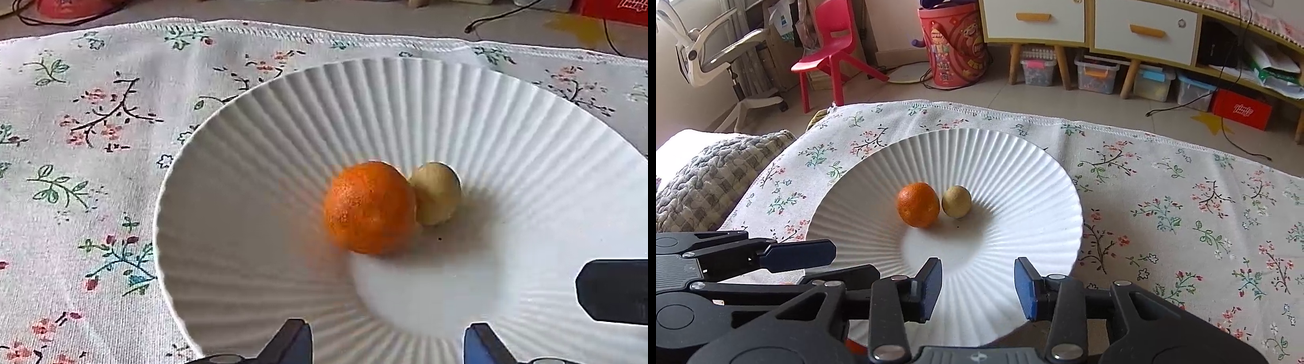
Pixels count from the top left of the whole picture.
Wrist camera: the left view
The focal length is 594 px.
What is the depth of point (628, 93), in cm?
38.8
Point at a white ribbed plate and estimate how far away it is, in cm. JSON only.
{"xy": [564, 165], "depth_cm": 26.4}
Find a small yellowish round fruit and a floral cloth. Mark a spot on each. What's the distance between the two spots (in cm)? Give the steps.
Small yellowish round fruit: at (435, 194), depth ≈ 23.9 cm
Floral cloth: at (9, 165), depth ≈ 24.8 cm
Offset across the image ≈ 20.5 cm
Depth offset = 24.8 - 23.9 = 0.9 cm
Distance = sqrt(offset across the image^2 + depth offset^2) = sqrt(20.5^2 + 0.9^2) = 20.5 cm
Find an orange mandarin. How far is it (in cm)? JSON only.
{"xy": [370, 207], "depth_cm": 22.4}
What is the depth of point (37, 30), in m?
0.980
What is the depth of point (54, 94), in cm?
28.3
